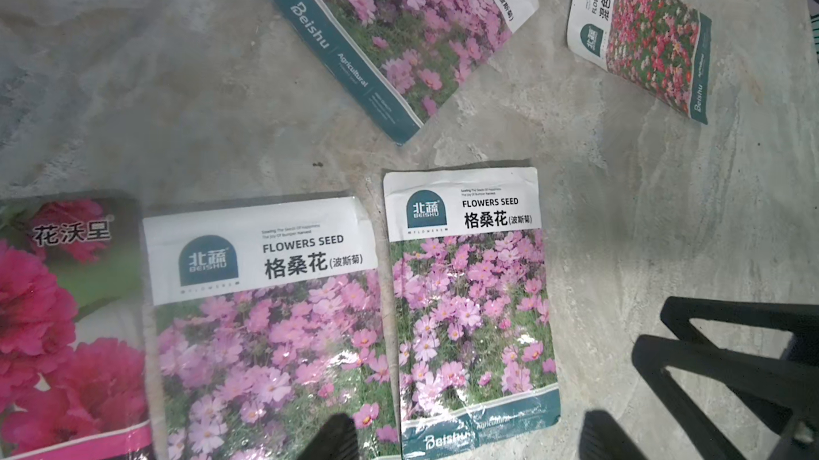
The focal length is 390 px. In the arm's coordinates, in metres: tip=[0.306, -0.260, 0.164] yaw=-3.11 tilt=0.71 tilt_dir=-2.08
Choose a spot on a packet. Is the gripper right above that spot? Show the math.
Packet: pixel (477, 358)
Spot straight below the gripper: (365, 327)
Offset right in the picture ≈ 0.074 m
Offset up in the picture ≈ -0.023 m
Picture right, in the arm's axes = (cos(yaw), sin(yaw)) = (cos(-3.11), sin(-3.11)) = (-1.000, -0.032)
Picture up, in the arm's axes = (-sin(yaw), cos(yaw)) = (0.032, -1.000)
Move = offset right × picture right + offset up × picture up = 0.074 × (-1.000, -0.032) + (-0.023) × (0.032, -1.000) = (-0.075, 0.021) m
Target = tip + move = (0.306, -0.260) + (-0.075, 0.021) = (0.231, -0.239) m
Length of the move = √((-0.075)² + 0.021²) = 0.078 m
Lined up (within 0.02 m)? 0.078 ≥ 0.02, so no
